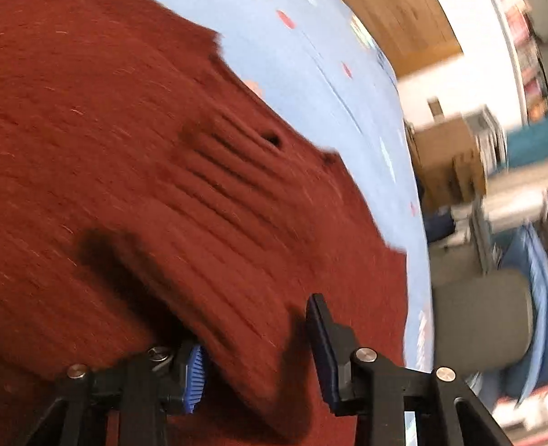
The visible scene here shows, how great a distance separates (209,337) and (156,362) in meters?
0.023

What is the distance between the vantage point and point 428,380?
0.068 metres

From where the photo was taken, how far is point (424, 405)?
0.062 m

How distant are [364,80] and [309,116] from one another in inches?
19.88

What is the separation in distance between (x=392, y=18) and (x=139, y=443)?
1712mm

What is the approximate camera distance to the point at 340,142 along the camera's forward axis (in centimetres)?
41.9

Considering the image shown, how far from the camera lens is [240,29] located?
28.9cm

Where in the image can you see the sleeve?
[239, 277]

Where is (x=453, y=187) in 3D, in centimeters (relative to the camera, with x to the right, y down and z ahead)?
(121.7, -24.7, 160.8)

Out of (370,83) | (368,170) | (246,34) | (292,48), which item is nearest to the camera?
(246,34)

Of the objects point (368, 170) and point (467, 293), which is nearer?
point (368, 170)

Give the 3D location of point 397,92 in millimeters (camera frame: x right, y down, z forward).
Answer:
(642, -668, 1238)

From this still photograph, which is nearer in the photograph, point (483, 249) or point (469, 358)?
point (469, 358)

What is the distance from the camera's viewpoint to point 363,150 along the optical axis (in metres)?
0.505

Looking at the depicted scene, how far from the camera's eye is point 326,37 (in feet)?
1.869

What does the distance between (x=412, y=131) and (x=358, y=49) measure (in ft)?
3.594

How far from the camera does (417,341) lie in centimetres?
53.8

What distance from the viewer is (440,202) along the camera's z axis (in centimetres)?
174.7
